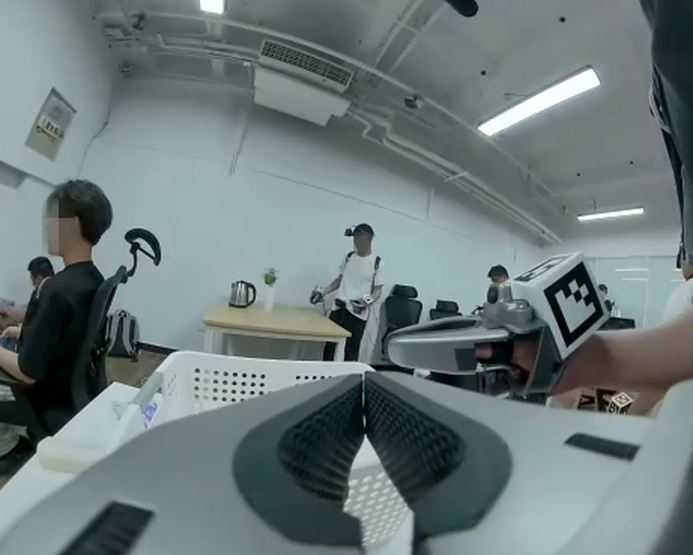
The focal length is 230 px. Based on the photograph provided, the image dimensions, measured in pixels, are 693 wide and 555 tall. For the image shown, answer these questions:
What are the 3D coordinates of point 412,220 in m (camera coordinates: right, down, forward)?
(0.945, -0.817, 3.088)

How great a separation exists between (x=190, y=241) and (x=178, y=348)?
1189 mm

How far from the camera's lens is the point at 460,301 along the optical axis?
3.502 m

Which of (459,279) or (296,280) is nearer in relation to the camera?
(296,280)

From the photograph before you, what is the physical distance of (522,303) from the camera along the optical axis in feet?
0.537

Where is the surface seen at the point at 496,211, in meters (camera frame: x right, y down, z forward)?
(2.932, -1.269, 3.772)

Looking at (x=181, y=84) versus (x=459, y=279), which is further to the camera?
(x=459, y=279)

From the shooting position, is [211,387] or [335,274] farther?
[335,274]

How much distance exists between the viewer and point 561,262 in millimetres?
143

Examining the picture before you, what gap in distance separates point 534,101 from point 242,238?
3.157 meters

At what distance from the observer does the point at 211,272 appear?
2301 millimetres

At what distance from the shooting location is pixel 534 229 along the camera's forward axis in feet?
12.402

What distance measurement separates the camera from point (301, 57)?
1528mm

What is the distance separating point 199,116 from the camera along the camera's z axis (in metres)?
2.056

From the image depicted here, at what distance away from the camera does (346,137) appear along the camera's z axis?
269.0 centimetres

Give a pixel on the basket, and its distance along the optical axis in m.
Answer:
(217,378), 0.357 m

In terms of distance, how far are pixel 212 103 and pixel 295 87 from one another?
1.170 meters

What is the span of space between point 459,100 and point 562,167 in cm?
253.9
